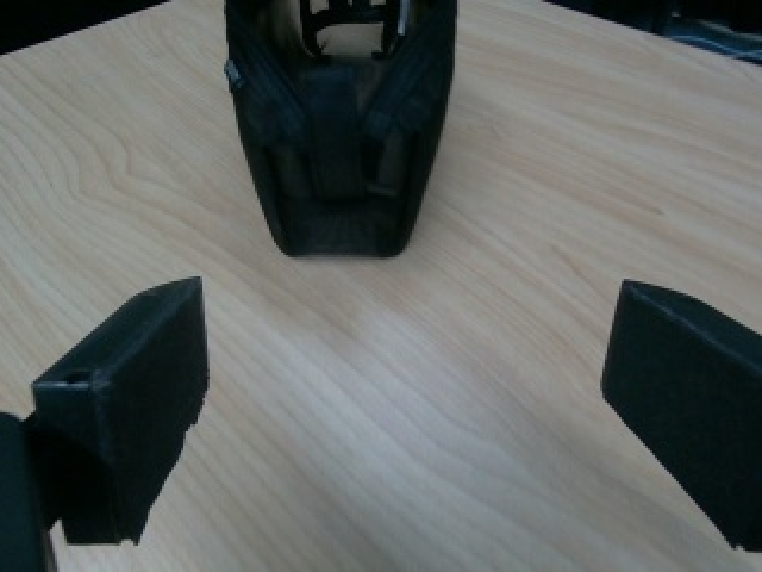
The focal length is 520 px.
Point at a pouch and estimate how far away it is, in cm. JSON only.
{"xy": [346, 132], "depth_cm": 18.1}
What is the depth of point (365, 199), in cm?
20.4
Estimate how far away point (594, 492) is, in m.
0.160
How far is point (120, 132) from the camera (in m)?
0.301
